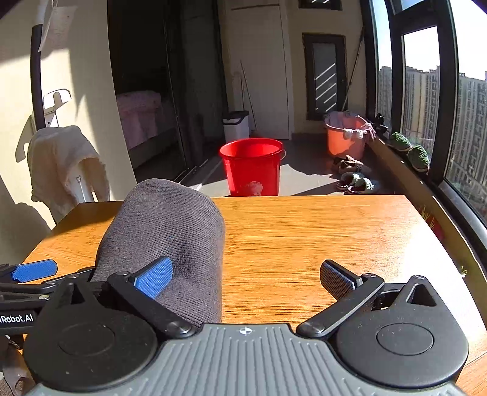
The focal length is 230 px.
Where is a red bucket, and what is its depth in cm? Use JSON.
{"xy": [251, 161], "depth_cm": 107.7}
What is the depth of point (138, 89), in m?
1.627
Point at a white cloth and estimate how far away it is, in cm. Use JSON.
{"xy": [56, 150], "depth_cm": 31.2}
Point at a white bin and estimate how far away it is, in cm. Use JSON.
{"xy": [236, 125], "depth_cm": 183.0}
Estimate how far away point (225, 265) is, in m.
0.222
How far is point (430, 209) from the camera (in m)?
0.845
